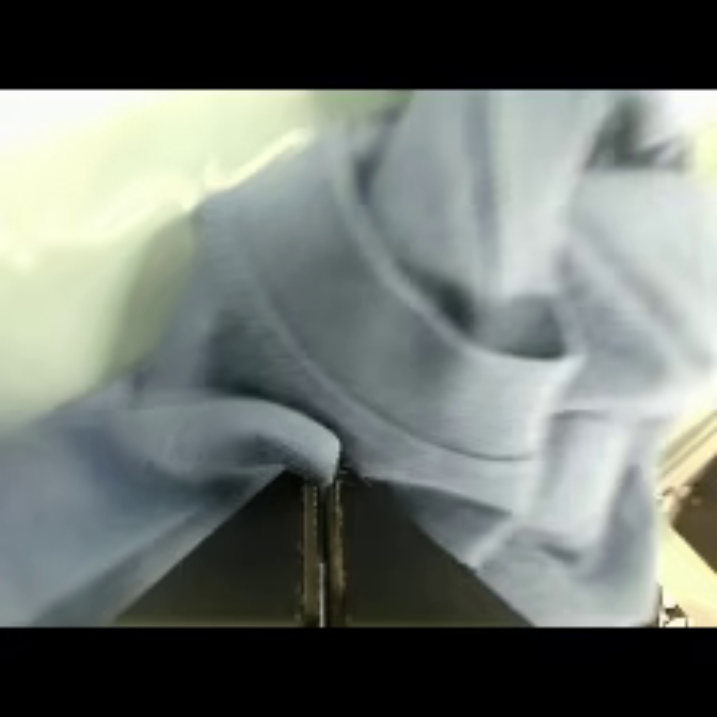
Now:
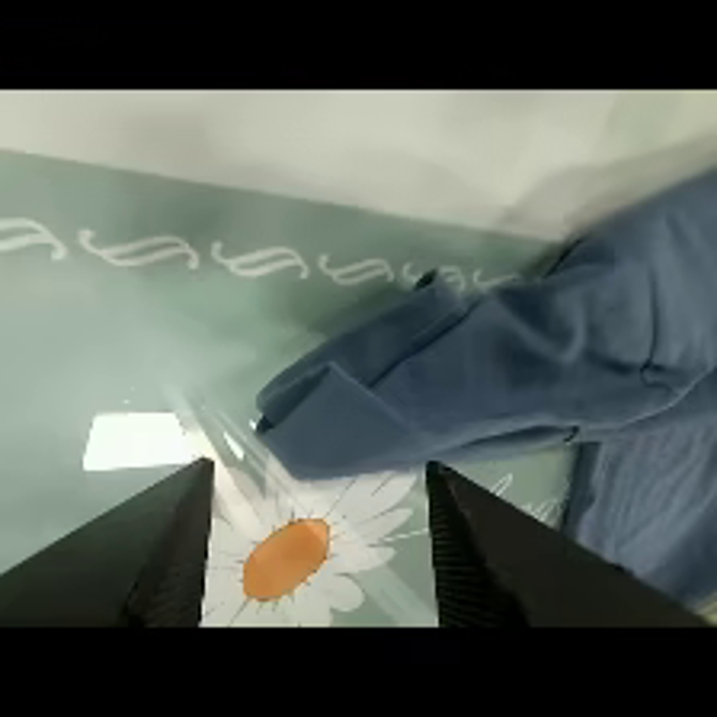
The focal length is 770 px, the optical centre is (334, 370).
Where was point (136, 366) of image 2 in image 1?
out of view
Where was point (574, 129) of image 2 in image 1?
out of view
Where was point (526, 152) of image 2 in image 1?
out of view
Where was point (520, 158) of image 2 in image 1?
out of view
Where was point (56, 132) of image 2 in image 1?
out of view
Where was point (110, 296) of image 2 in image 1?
out of view
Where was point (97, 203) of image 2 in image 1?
out of view
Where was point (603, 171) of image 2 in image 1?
out of view
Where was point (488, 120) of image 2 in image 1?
out of view
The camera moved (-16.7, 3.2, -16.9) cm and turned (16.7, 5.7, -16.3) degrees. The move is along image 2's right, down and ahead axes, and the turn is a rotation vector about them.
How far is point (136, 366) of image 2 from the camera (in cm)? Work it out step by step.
Match in image 1: out of view, so can't triangulate
Depth by eye ≈ 20.7 cm
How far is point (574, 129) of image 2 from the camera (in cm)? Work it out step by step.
Match in image 1: out of view, so can't triangulate
Depth by eye ≈ 26.7 cm
